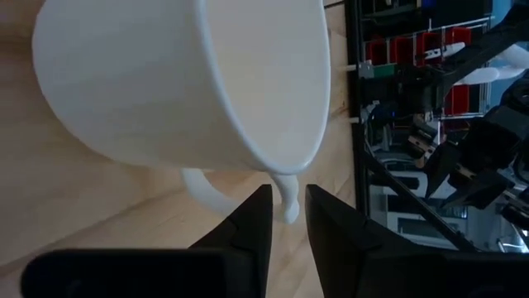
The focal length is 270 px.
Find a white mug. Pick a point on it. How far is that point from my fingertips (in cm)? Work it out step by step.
Where the fingertips would meet: pixel (291, 198), depth ≈ 11.0 cm
White mug: pixel (184, 82), depth ≈ 6.0 cm
Forward = object depth - fingertip depth = 6.0 - 11.0 = -5.0 cm
Right of the fingertips ≈ -2.8 cm
Down from the fingertips ≈ -3.4 cm
Total distance = √(forward² + right² + down²) = √((-5.0)² + (-2.8)² + (-3.4)²) = 6.7 cm
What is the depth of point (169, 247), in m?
0.158
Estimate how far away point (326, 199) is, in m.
0.089
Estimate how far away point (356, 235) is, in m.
0.065
